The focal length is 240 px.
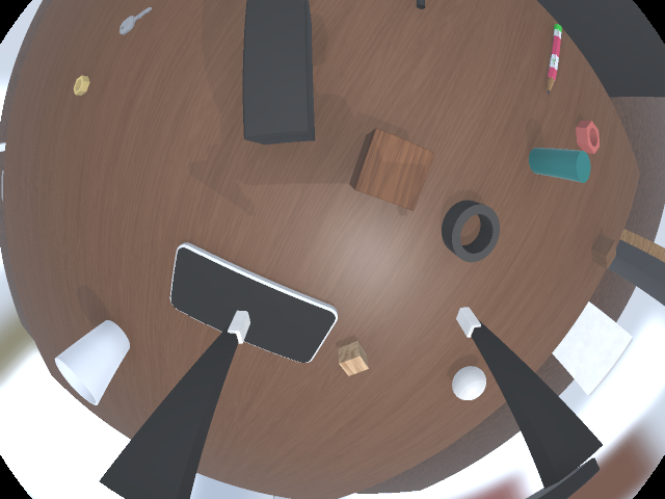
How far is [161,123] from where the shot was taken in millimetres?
147

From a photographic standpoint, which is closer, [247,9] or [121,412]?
[247,9]

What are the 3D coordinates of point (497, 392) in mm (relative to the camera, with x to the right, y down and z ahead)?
(262, 227, 277)

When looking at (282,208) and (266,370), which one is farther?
(266,370)

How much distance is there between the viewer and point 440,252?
0.625 ft

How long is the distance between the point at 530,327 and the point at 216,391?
34.3 centimetres

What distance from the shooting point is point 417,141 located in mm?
160

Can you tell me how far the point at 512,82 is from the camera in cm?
13.6

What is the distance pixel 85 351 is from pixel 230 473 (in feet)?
1.722

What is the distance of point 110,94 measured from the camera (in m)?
0.128

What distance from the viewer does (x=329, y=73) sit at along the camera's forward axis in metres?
0.141

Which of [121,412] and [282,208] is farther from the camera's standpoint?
[121,412]

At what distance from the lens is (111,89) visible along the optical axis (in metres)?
0.127

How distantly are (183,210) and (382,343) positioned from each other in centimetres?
21.9

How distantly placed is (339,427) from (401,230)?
0.290 metres

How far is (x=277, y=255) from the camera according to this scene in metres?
0.189

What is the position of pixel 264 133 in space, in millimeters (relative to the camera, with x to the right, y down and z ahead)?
(-35, -60, 114)
